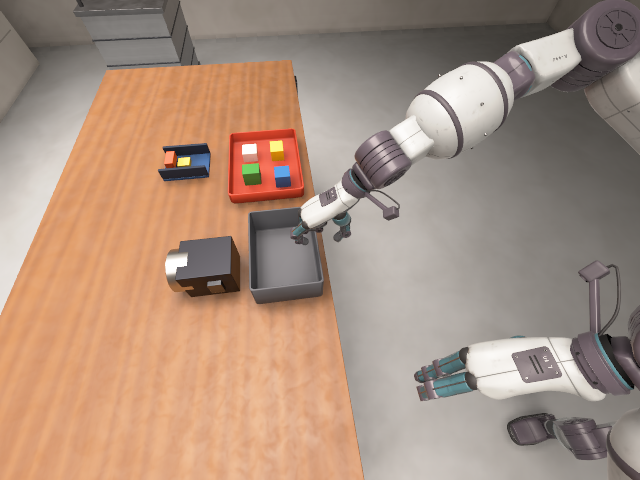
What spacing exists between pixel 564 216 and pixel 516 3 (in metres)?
2.831

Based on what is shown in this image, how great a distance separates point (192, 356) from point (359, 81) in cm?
279.4

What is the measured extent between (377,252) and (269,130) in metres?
1.006

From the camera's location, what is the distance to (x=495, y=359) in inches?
14.74

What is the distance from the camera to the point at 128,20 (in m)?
1.865

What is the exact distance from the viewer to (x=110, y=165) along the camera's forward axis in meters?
1.055

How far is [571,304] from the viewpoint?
1656 mm

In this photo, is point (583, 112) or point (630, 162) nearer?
point (630, 162)

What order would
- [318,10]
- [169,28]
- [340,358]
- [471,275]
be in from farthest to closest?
[318,10] → [169,28] → [471,275] → [340,358]

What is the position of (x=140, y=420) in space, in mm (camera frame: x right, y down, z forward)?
(-388, 390, 650)

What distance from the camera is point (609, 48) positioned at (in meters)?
0.514

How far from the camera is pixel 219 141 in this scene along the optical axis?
113.2 cm

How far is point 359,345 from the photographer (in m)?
1.518

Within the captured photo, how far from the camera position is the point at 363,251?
181.3cm

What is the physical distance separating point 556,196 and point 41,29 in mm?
4733

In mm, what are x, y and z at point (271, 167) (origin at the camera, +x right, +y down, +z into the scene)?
(-171, -255, 1058)

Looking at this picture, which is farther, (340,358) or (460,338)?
(460,338)

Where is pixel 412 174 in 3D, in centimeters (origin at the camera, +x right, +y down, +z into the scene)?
(66.6, -47.2, 216.4)

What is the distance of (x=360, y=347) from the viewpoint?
151.3 cm

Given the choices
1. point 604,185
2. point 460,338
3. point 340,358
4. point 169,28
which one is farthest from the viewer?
point 604,185

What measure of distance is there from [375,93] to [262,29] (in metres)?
1.505

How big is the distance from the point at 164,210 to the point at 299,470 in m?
0.798
